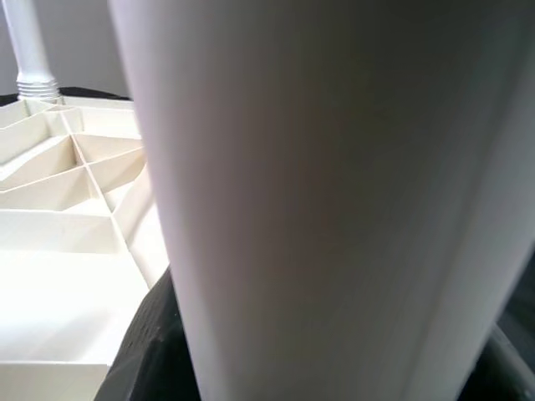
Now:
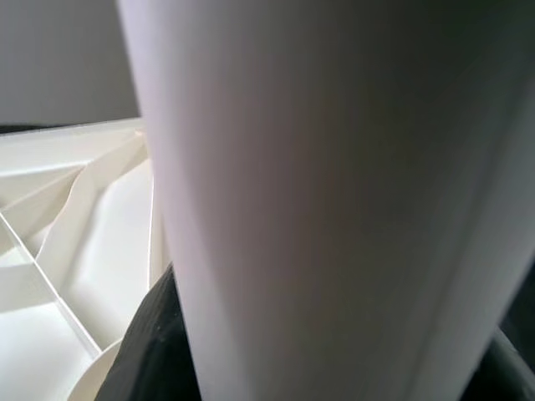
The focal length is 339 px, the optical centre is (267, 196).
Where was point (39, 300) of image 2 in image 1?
[113, 249]
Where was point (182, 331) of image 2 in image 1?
on the gripper
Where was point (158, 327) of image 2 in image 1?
on the gripper
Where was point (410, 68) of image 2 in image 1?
out of view
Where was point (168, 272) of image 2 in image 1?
on the gripper
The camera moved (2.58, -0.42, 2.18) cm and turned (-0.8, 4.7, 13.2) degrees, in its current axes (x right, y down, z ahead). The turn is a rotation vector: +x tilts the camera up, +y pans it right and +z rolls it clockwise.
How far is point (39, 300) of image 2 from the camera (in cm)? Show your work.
In image 1: (113, 249)
Lens distortion: small
Without the rotation = (113, 249) rotated by (0.8, -4.7, -13.2) degrees = (95, 284)
Parallax in x = 95 - 39 = 56 px
Pixels from centre = 95 - 267 = -172 px
Depth = (focal length · move right - pixels from centre · move ahead) / parallax = (339 · 2.58 - (-172) · 2.18) / 56 = (874.62 - (-374.96)) / 56 = 1249.58 / 56 = 22.3 cm
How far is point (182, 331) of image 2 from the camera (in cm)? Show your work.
In image 1: it moves with the camera, so can't triangulate
Depth by eye ≈ 6.3 cm
